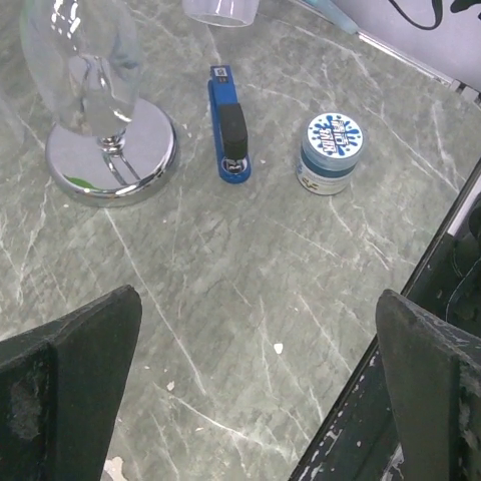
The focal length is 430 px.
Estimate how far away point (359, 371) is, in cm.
42.5
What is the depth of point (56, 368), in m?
0.091
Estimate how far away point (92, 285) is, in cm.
43.3
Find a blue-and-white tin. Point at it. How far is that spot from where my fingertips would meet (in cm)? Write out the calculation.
Where the fingertips would meet: pixel (257, 294), depth: about 14.9 cm
Blue-and-white tin: pixel (334, 137), depth: about 44.8 cm
Forward = object depth - fingertip depth = 44.8 - 14.9 = 29.9 cm
Right of the fingertips: about 6.7 cm
Down from the fingertips: about -12.7 cm
Distance = sqrt(forward^2 + right^2 + down^2) = sqrt(29.9^2 + 6.7^2 + (-12.7)^2) = 33.2 cm
